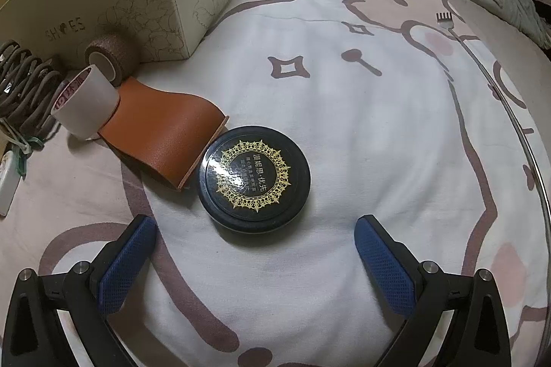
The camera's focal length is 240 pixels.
To grasp the round black tin seen at <253, 179>, what opening width is needed? [mm] A rough figure will do.
45 mm

For this image, determine the depth of the tan leather strip seen at <162, 129>. [mm] A rough figure will do.
101 mm

